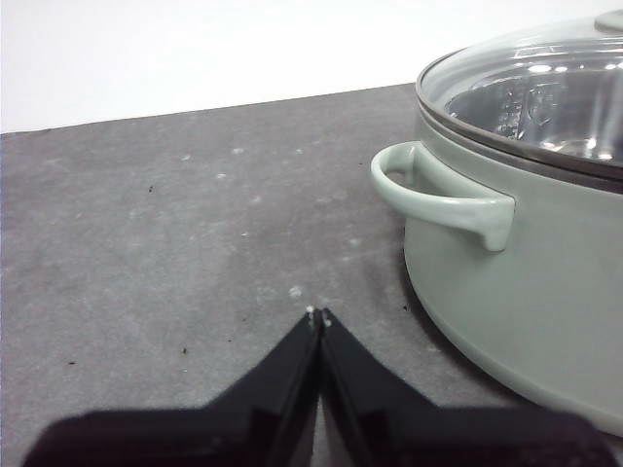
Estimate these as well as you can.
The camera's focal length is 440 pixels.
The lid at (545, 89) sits 32.0 cm from the camera.
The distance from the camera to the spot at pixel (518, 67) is 31.1 cm.
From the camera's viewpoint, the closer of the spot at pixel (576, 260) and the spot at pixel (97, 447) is the spot at pixel (97, 447).
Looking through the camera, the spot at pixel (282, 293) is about 32.6 cm away.
